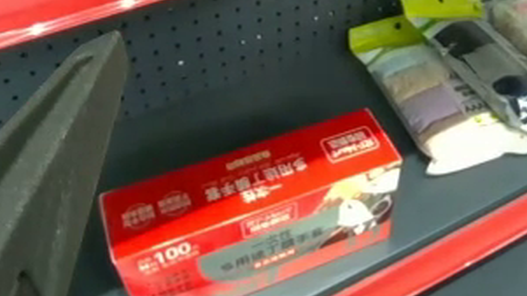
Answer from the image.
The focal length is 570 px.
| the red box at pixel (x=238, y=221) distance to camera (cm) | 44 |
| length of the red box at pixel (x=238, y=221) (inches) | 9 |
